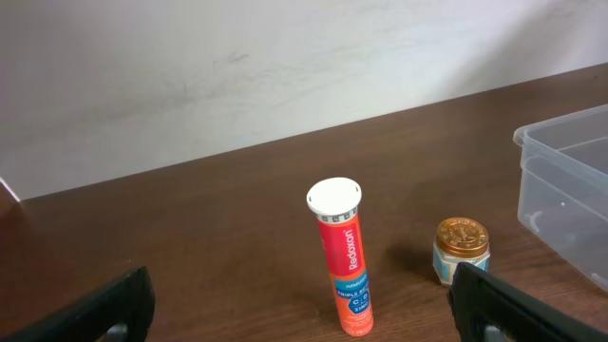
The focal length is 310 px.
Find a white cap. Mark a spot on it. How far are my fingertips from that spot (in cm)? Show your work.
Where the fingertips would meet: at (302, 280), depth ≈ 9.5 cm
White cap: at (334, 195), depth ≈ 18.1 cm
Forward = object depth - fingertip depth = 18.1 - 9.5 = 8.6 cm
Right of the fingertips ≈ 1.8 cm
Down from the fingertips ≈ -2.0 cm
Distance = √(forward² + right² + down²) = √(8.6² + 1.8² + (-2.0)²) = 9.0 cm
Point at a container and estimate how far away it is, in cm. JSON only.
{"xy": [562, 210], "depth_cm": 25.3}
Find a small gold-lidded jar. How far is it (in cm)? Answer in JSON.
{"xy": [461, 245], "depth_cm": 23.9}
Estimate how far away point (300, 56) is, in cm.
55.3
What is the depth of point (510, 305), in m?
0.07
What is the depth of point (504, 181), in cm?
37.3
